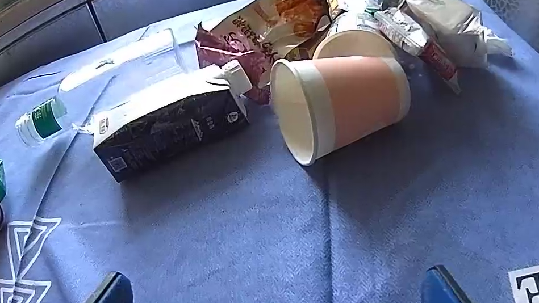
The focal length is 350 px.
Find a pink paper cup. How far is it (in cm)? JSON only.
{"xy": [341, 104], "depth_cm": 20.5}
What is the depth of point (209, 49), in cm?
28.1
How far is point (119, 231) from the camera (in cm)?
24.1
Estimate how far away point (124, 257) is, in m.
0.226
